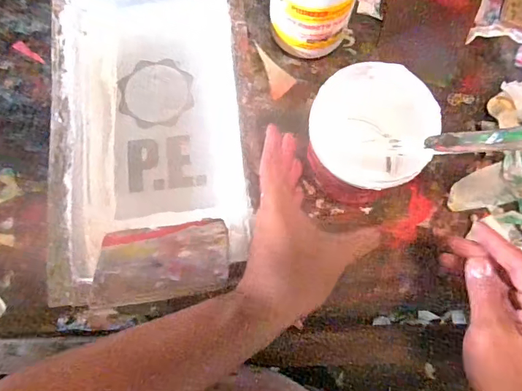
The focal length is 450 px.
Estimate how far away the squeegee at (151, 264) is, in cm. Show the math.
Edge pixels: (94, 274), (229, 254)
Physical size ≈ 13.2 cm
Size in the image = √((229 − 94)² + (274 − 254)²) = 136 px
Depth = focal length × physical size / size in the image = 450 × 13.2 / 136 = 43.7 cm
